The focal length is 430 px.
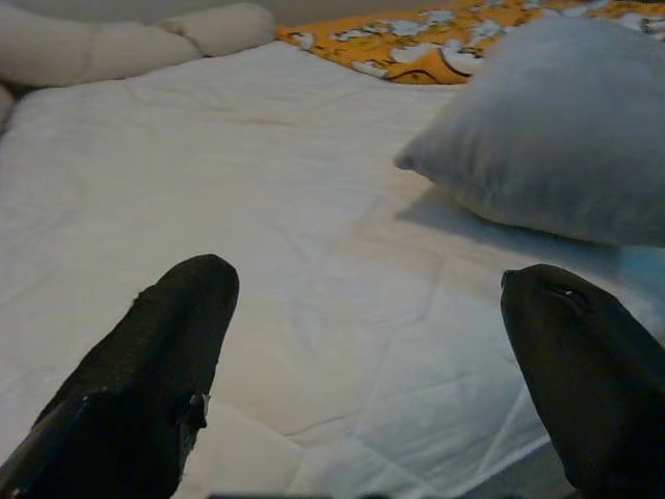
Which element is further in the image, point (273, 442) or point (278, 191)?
point (278, 191)

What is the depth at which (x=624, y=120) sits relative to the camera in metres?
0.34

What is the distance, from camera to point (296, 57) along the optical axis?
105.2 cm

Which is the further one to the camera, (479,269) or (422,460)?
(479,269)

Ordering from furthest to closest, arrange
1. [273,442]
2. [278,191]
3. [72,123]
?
1. [72,123]
2. [278,191]
3. [273,442]

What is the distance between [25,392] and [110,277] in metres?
0.13

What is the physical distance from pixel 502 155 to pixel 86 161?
2.032 ft

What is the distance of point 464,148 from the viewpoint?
1.239 ft

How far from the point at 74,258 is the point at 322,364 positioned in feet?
1.02

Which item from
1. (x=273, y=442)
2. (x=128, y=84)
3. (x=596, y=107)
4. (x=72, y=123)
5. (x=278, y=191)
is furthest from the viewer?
(x=128, y=84)

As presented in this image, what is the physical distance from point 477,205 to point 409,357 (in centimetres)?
15.9

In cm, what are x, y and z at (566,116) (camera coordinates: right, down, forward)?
(19.1, -11.1, 35.0)

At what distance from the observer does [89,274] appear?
0.43m

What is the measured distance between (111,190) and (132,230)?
12.1 cm

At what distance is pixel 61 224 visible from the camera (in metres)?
0.52

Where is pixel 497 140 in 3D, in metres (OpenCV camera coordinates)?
(0.139, -0.095, 0.367)

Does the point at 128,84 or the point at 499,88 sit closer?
the point at 499,88

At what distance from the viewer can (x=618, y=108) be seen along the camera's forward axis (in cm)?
34.9

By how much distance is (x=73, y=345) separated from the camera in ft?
1.17

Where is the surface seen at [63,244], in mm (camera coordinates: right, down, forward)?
(-309, -7, 481)

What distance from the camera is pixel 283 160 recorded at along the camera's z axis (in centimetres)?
60.8

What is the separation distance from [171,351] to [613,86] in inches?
16.83

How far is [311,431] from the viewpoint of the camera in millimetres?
296
